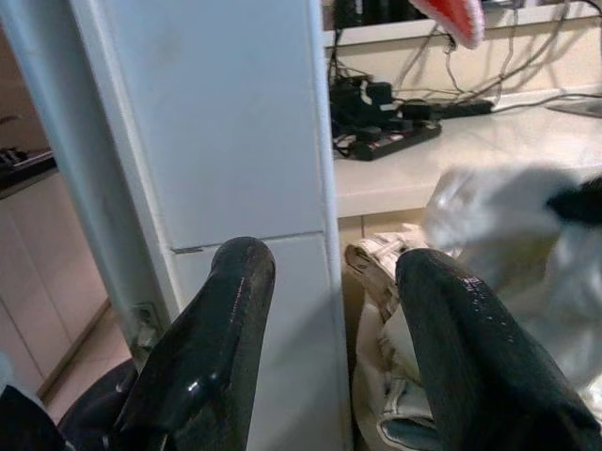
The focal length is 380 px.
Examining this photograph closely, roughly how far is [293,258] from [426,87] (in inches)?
32.64

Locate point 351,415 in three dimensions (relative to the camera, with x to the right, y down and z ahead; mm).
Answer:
(49, 198, 397)

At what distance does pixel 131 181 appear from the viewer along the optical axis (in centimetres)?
26.4

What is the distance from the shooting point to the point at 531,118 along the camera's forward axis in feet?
2.650

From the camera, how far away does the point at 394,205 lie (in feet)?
1.825

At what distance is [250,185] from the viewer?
28.3 centimetres

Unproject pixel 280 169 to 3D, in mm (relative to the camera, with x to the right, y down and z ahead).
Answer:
(-17, -40, 280)

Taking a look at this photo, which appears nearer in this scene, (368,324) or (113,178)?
(113,178)

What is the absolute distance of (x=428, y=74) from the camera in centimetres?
96.6

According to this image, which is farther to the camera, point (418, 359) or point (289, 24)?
point (289, 24)

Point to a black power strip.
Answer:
(385,132)

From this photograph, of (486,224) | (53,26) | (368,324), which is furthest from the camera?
(368,324)

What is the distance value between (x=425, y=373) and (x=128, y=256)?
0.855 ft

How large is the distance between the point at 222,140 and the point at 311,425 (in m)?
0.318

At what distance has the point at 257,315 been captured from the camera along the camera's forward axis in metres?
0.079

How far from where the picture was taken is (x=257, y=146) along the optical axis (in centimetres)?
27.0

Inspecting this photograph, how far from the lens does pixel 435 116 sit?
0.835 m

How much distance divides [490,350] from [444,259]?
0.030m
